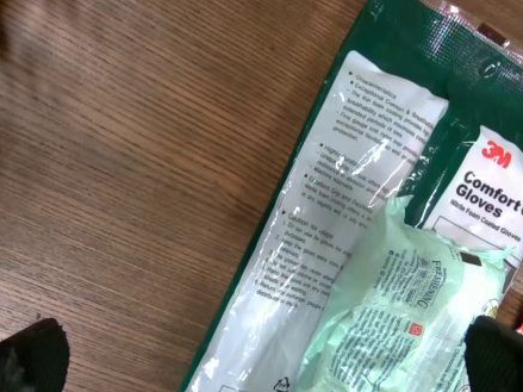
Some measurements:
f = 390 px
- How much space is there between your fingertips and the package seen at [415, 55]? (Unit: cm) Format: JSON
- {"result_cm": 15.0}
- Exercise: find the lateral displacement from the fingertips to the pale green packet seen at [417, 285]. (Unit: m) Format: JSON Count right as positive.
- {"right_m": 0.058}
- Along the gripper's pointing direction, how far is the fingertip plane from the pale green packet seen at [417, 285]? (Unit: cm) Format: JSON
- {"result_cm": 5.1}
